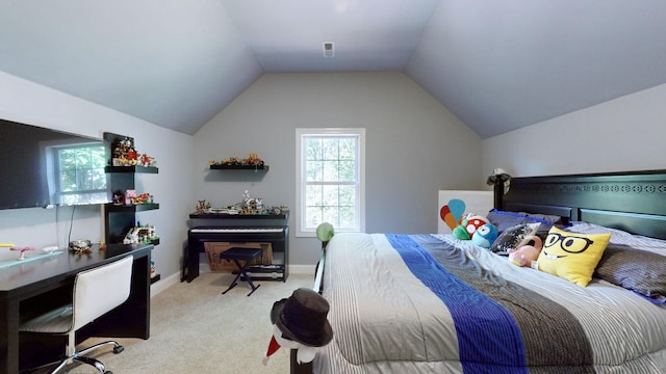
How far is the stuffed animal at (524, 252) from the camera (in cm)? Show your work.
Endpoints: (510, 262), (542, 240)
Physical size ≈ 26.1 cm
Apparent size = √((542 − 510)² + (262 − 240)²) = 39 px
Focal length ≈ 270 px
Distance = focal length × physical size / apparent size = 270 × 26.1 / 39 = 180.7 cm
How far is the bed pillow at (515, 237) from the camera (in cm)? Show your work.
Endpoints: (491, 250), (541, 223)
Physical size ≈ 43.6 cm
Apparent size = √((541 − 491)² + (250 − 223)²) = 57 px
Distance = focal length × physical size / apparent size = 270 × 43.6 / 57 = 206.5 cm
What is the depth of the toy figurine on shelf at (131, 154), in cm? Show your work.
Endpoints: (111, 159), (156, 161)
Physical size ≈ 40.3 cm
Apparent size = √((156 − 111)² + (161 − 159)²) = 45 px
Distance = focal length × physical size / apparent size = 270 × 40.3 / 45 = 241.8 cm
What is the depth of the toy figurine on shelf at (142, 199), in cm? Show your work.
Endpoints: (131, 199), (153, 198)
Physical size ≈ 21.4 cm
Apparent size = √((153 − 131)² + (199 − 198)²) = 22 px
Distance = focal length × physical size / apparent size = 270 × 21.4 / 22 = 262.6 cm
